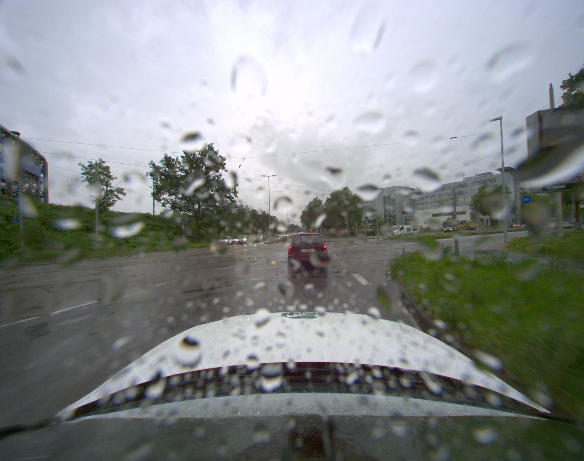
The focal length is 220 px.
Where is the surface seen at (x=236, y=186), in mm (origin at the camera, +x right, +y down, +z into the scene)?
(-13183, -9279, 48309)

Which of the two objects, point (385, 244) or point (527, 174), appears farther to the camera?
point (385, 244)

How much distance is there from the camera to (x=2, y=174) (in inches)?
2226

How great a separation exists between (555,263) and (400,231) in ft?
99.6

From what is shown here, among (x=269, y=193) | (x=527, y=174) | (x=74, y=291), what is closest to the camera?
(x=74, y=291)

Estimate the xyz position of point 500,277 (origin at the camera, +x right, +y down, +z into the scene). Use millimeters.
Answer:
(4137, 968, 4411)

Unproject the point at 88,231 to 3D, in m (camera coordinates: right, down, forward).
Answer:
(-25.79, 0.33, 27.15)

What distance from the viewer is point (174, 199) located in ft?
157

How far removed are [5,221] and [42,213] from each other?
3.93 meters

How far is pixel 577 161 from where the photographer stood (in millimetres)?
7607

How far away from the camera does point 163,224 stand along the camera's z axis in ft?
150

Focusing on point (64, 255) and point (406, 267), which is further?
point (64, 255)

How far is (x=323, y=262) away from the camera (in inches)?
326

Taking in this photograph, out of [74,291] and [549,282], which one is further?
[74,291]

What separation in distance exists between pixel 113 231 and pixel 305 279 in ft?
114

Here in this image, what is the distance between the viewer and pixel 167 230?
43.0 meters

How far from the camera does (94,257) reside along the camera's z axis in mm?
20808

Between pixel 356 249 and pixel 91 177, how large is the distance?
3484cm

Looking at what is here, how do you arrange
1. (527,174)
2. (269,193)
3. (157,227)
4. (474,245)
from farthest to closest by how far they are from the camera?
(157,227) > (269,193) > (474,245) > (527,174)

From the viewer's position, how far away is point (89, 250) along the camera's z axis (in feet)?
69.2

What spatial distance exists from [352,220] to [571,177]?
60.1 m

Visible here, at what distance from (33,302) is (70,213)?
3289cm

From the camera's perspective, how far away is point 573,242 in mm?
9671
